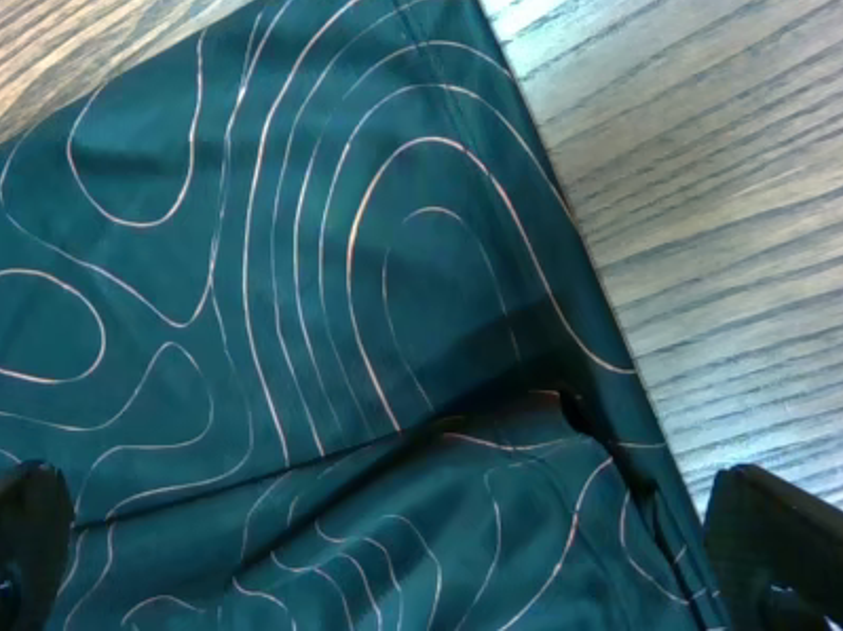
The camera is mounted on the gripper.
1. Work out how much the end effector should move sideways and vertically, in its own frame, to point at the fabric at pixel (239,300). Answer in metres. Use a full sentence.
The sideways and vertical offset from the gripper's axis to the fabric at pixel (239,300) is 0.046 m to the left and 0.031 m down.
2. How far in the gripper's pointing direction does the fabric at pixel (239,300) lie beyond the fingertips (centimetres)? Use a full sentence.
Along where the gripper points, the separation between its tips and the fabric at pixel (239,300) is 11.3 cm.
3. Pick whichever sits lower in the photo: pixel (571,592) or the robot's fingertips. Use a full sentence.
Pixel (571,592) is lower in the photo.
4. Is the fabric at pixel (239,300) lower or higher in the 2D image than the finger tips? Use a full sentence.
The fabric at pixel (239,300) is higher in the 2D image.
